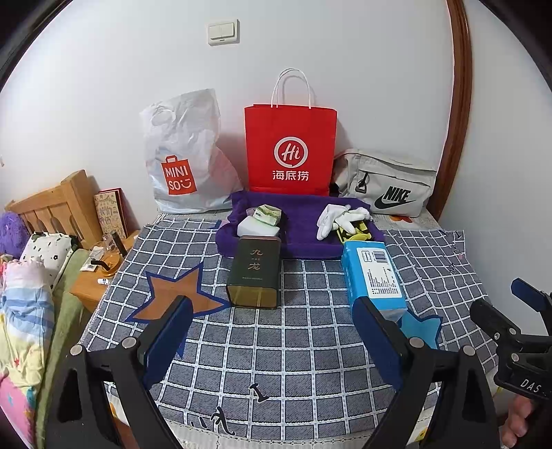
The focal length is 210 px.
Say the depth of the spot at (x=294, y=84). Answer in cm. Roughly is fine. Reply in plain English.
Answer: Roughly 49 cm.
Say the depth of the spot at (x=431, y=330). Answer in cm. Roughly is fine. Reply in plain English.
Answer: Roughly 28 cm.
Say the depth of the spot at (x=166, y=301). Answer in cm. Roughly is fine. Reply in plain English.
Answer: Roughly 35 cm.
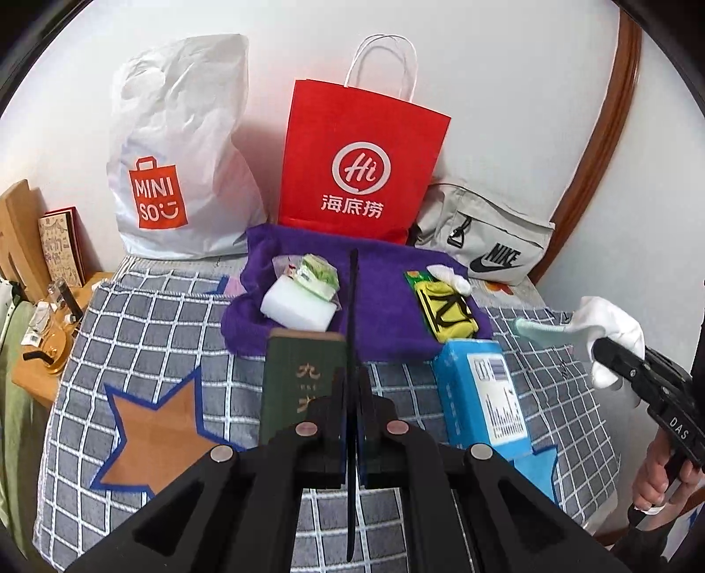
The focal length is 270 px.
Say the depth of the spot at (x=430, y=350). Answer in cm. Roughly is fine. Reply in plain English.
Answer: Roughly 33 cm.
Say the depth of the spot at (x=220, y=355). Answer in cm. Roughly is fine. Reply in plain English.
Answer: Roughly 29 cm.
Say the depth of the spot at (x=306, y=86). Answer in cm. Roughly is fine. Reply in plain English.
Answer: Roughly 26 cm.
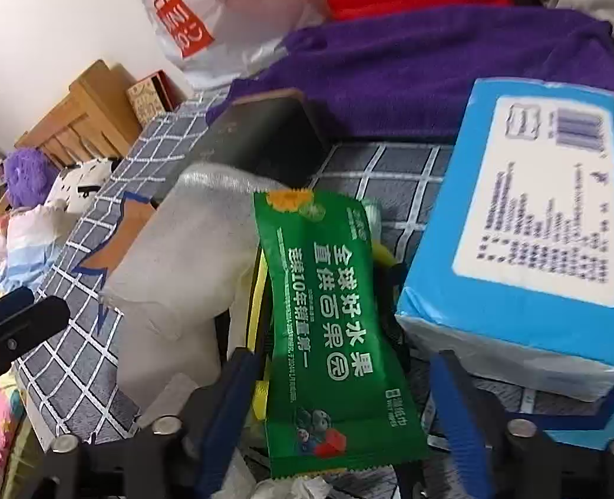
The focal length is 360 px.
Say the depth of the spot at (x=378, y=65). Answer in cm. Roughly is fine. Reply in plain English.
Answer: Roughly 35 cm.
Say the depth of the spot at (x=426, y=88). Answer in cm. Roughly is fine. Reply in plain English.
Answer: Roughly 29 cm.
Say the depth of the spot at (x=234, y=261). Answer in cm. Roughly is fine. Reply in plain English.
Answer: Roughly 18 cm.
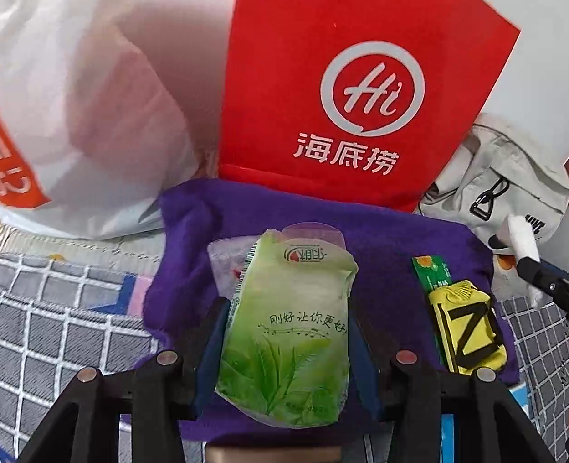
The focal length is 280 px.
Say the depth of the spot at (x=515, y=287). Answer in cm. Roughly is fine. Reply in plain English.
Answer: Roughly 33 cm.
Say the depth of the spot at (x=373, y=409). Answer in cm. Roughly is fine. Reply in plain English.
Answer: Roughly 6 cm.
Say the depth of the spot at (x=433, y=346). Answer in cm. Roughly is fine. Reply in plain English.
Answer: Roughly 24 cm.
